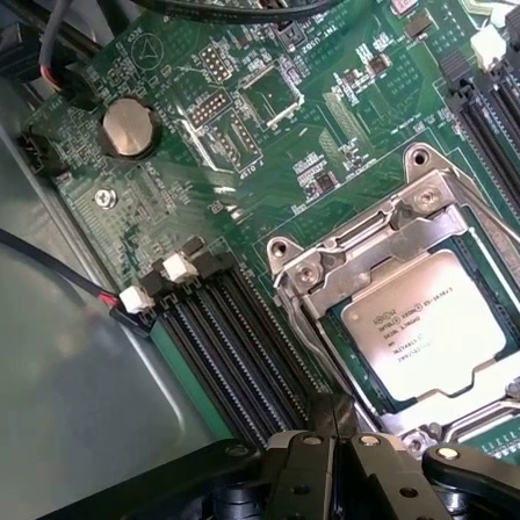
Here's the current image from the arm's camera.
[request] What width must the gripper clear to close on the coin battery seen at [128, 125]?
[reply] about 0.02 m
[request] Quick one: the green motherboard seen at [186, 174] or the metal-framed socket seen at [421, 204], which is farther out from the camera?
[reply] the green motherboard
